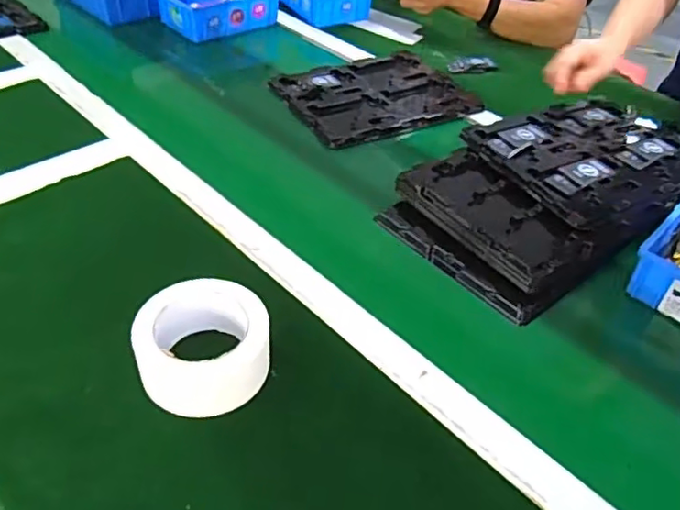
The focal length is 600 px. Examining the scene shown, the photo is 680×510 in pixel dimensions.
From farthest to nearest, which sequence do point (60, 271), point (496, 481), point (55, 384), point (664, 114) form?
point (664, 114), point (60, 271), point (55, 384), point (496, 481)

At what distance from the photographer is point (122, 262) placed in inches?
25.59

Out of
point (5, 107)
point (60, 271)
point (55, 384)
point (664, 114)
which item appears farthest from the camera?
point (664, 114)

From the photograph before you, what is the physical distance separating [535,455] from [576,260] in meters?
0.241

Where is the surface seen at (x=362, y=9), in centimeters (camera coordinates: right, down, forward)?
(4.4, -48.5, 118.4)

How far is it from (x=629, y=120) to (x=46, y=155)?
81.6 cm

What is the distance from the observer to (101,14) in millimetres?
1079

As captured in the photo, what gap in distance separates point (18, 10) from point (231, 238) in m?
0.763

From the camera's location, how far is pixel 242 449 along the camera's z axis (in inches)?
19.23

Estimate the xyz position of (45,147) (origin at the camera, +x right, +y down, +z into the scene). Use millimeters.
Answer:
(-387, -141, 786)

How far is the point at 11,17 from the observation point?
1.057 m

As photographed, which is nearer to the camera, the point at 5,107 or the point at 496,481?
the point at 496,481

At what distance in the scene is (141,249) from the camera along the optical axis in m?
0.662

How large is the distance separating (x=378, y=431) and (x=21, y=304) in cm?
37.4

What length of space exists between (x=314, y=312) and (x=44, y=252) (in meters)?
0.308

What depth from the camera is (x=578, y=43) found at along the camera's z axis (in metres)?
0.858

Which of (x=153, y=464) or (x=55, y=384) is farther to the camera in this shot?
(x=55, y=384)

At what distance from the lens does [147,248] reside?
66.4cm

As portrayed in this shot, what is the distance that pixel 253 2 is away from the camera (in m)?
1.109

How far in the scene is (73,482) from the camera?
1.508 feet

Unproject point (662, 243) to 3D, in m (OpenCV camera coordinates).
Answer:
(0.359, -0.013, 0.667)

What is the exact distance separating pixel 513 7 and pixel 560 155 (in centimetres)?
50.1

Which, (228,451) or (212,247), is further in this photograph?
(212,247)
